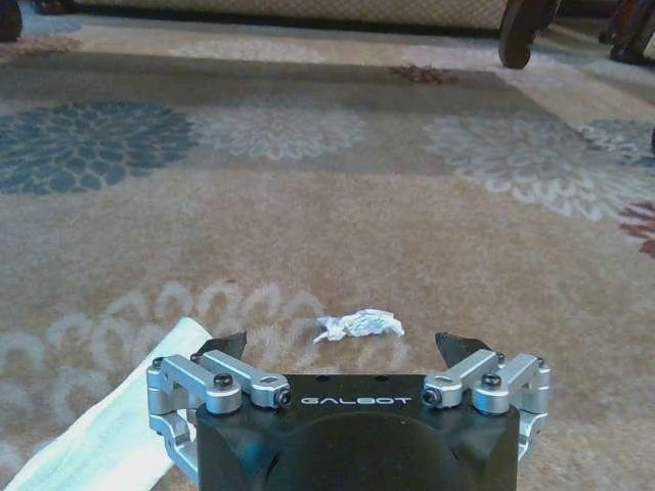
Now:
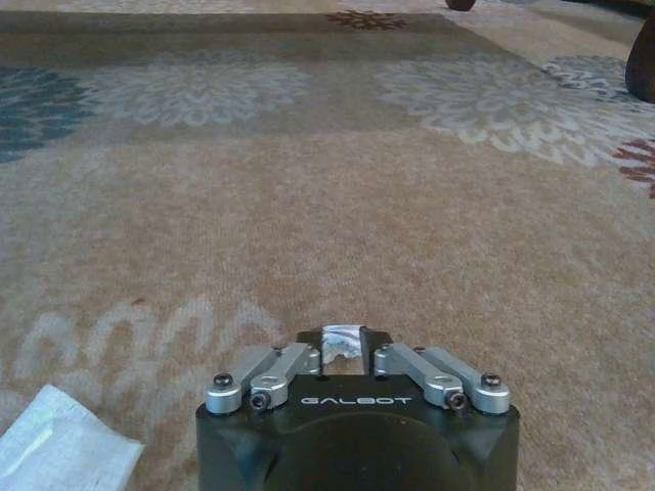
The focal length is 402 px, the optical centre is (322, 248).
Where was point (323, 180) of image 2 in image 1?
[368, 211]
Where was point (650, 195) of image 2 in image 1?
[640, 249]
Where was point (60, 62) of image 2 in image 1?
[173, 100]
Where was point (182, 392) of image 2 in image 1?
[257, 340]
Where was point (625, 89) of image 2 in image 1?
[651, 155]
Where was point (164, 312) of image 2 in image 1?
[247, 290]
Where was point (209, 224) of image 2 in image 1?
[280, 235]
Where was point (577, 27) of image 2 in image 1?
[624, 91]
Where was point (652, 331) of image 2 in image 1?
[603, 348]
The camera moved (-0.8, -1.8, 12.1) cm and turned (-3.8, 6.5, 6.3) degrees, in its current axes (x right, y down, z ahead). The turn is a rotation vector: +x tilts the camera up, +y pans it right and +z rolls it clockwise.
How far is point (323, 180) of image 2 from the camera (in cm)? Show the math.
Match in image 1: (368, 211)
Lens distortion: small
Corrected for the turn = (368, 211) rotated by (3.8, -6.5, -6.3) degrees = (317, 182)
Disparity in x = 317 − 323 = -6 px, too small to triangulate
Depth by eye ≈ 41.4 cm
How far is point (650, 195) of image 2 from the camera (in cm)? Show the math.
Match in image 1: (640, 249)
Lens distortion: small
Corrected for the turn = (640, 249) rotated by (3.8, -6.5, -6.3) degrees = (570, 193)
Disparity in x = 570 − 650 = -80 px
Pixels from centre = 570 − 322 = 248 px
Depth = (focal length × move right − pixels from centre × move ahead) / disparity = (402 × (-0.8) − 248 × 12.1) / (-80) = (-321.6 − 3000.8) / (-80) = -3322.4 / (-80) = 41.5 cm
